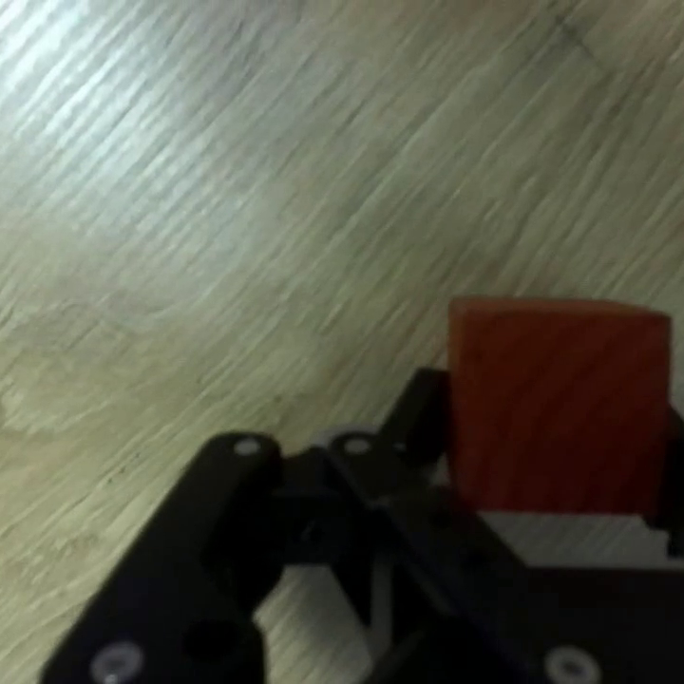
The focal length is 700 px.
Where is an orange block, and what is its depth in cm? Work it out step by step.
Location: (561, 409)
Edge pixels: (450, 403), (670, 410)
Apparent size = sqrt((670 - 450)^2 + (410 - 403)^2) = 220 px
True size: about 4.1 cm
Depth = focal length * true size / apparent size = 700 * 4.1 / 220 = 13.0 cm
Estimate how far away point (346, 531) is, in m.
0.12
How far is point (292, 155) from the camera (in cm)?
15.5
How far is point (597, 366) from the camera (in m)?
0.13
